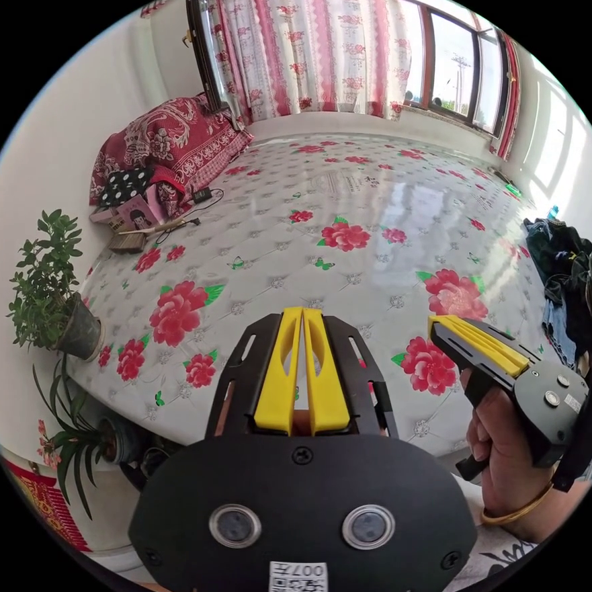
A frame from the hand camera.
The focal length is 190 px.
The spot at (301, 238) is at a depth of 24 inches.
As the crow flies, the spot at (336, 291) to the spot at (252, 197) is 25 inches.
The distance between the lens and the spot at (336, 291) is 18 inches.
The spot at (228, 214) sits 30 inches from the camera.
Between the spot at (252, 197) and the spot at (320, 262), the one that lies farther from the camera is the spot at (252, 197).
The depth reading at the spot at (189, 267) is 23 inches.
